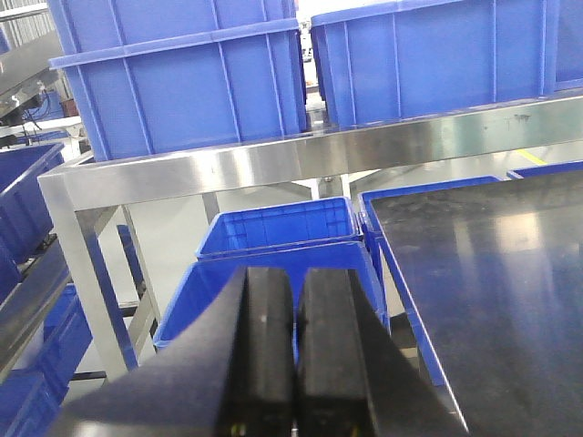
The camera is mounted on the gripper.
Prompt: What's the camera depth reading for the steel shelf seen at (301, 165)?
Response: approximately 0.612 m

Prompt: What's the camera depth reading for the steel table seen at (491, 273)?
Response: approximately 0.407 m

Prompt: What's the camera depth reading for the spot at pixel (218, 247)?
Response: approximately 1.266 m

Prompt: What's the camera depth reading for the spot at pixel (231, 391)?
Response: approximately 0.071 m

